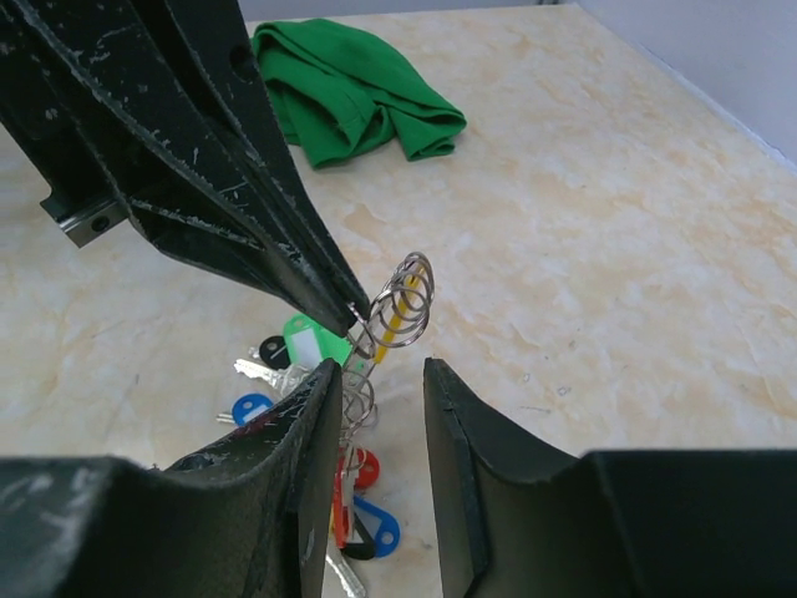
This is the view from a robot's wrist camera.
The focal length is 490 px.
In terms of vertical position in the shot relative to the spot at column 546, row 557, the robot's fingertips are further up.
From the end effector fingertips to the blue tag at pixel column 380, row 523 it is 0.14 metres.
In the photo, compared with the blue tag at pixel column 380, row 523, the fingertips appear higher.
